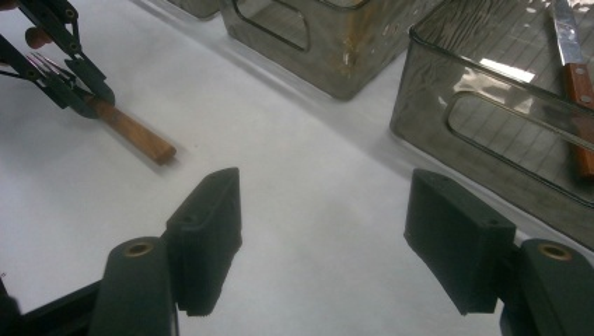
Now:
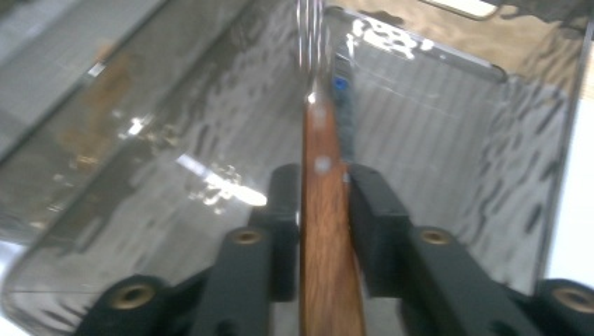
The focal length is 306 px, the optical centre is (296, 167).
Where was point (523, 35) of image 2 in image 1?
out of view
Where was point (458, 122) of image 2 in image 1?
out of view
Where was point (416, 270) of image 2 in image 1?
on the gripper
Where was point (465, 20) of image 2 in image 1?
out of view
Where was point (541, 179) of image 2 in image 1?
out of view
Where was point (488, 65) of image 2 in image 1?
out of view
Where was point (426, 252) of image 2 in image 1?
on the gripper
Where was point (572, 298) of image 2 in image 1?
on the gripper
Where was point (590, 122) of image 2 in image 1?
out of view
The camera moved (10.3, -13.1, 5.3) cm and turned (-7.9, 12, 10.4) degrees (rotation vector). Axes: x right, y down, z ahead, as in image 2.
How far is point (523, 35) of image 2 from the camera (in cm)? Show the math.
Match in image 1: out of view, so can't triangulate
Depth by eye ≈ 19.9 cm
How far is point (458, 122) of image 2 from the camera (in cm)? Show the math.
Match in image 1: out of view, so can't triangulate
Depth by eye ≈ 20.9 cm
